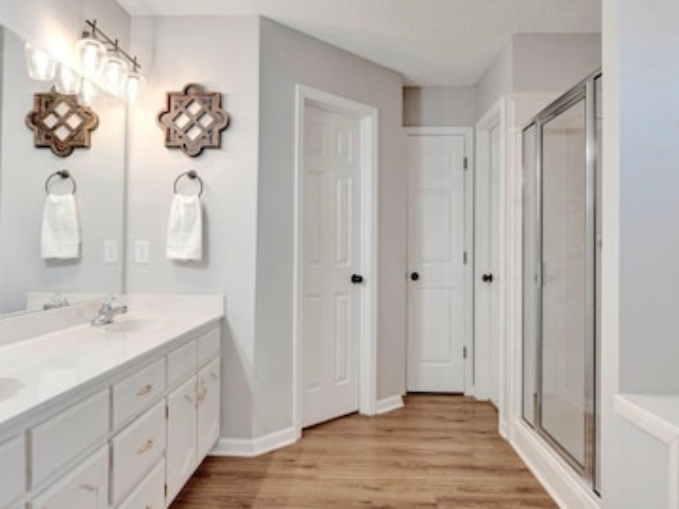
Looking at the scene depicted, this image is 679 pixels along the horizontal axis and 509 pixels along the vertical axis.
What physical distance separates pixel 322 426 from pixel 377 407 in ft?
1.47

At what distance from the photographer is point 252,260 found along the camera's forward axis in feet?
8.67

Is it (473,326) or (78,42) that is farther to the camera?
(473,326)

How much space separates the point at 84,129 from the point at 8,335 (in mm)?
979

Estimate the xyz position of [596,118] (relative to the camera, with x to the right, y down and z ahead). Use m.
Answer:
(1.03, -0.55, 1.98)

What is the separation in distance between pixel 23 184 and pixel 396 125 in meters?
2.39

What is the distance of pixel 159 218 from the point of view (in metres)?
2.66

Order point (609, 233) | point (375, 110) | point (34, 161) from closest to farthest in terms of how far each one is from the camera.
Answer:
1. point (609, 233)
2. point (34, 161)
3. point (375, 110)

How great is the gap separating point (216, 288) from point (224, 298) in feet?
0.21

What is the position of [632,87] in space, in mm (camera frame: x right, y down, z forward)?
(947, -539, 1591)

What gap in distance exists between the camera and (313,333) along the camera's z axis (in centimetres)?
309

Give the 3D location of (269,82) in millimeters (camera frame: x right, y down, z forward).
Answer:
(-385, -949, 2712)

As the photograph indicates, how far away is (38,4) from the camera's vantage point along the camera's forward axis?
6.52ft

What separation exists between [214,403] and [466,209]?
7.59 feet

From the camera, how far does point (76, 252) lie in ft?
7.49

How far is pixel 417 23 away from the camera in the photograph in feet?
8.92

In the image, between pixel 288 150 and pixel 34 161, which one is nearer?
pixel 34 161

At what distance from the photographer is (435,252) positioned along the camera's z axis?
382cm

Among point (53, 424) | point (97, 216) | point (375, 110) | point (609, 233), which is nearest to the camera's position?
point (53, 424)

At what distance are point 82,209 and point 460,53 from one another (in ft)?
7.87

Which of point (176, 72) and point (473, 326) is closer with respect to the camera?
point (176, 72)

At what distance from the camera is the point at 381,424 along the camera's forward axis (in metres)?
3.19

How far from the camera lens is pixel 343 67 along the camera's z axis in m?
3.13
